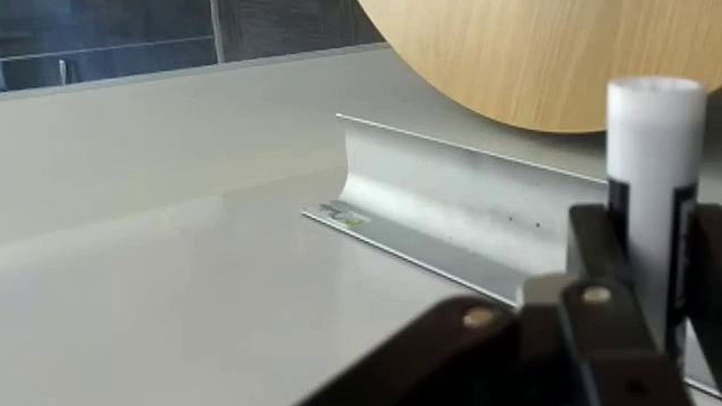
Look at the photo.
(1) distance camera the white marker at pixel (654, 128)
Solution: 0.149m
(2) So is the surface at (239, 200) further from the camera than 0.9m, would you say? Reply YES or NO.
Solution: NO
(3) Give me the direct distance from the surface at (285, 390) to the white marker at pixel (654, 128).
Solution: 0.193m
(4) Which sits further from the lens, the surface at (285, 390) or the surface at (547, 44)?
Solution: The surface at (547, 44)
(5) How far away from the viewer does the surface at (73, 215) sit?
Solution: 0.542m
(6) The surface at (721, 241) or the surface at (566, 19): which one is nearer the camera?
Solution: The surface at (721, 241)
